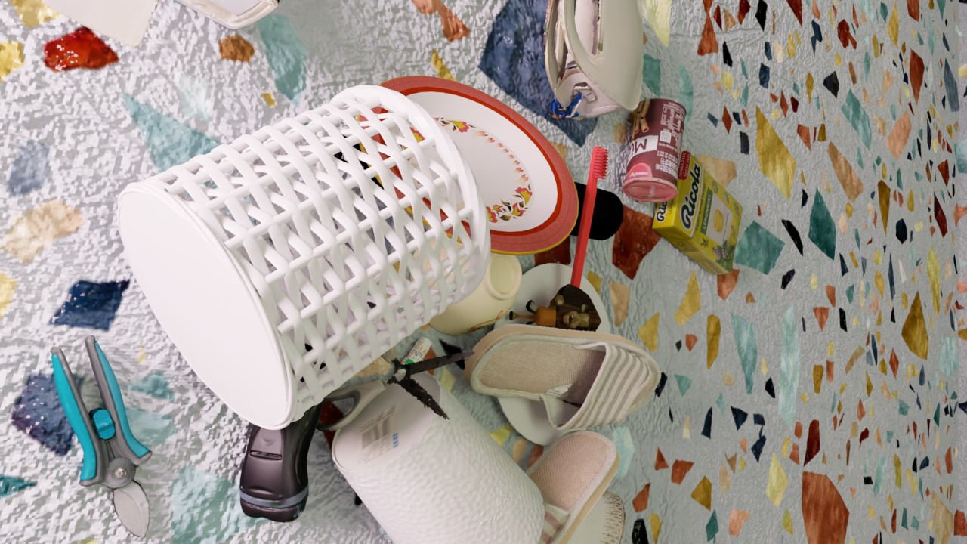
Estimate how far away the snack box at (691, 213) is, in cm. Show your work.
Endpoints: (655, 206), (733, 266)
Physical span ≈ 14.3 cm
Span in the image = √((733 − 655)² + (266 − 206)²) = 98 px
Focal length ≈ 690 px
Depth = focal length × physical span / span in the image = 690 × 14.3 / 98 = 100.7 cm
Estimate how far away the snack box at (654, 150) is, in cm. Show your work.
Endpoints: (659, 97), (648, 202)
Physical span ≈ 13.9 cm
Span in the image = √((659 − 648)² + (202 − 97)²) = 106 px
Depth = focal length × physical span / span in the image = 690 × 13.9 / 106 = 90.5 cm
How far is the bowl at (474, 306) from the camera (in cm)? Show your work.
Endpoints: (515, 256), (445, 334)
Physical span ≈ 10.4 cm
Span in the image = √((515 − 445)² + (334 − 256)²) = 105 px
Depth = focal length × physical span / span in the image = 690 × 10.4 / 105 = 68.3 cm
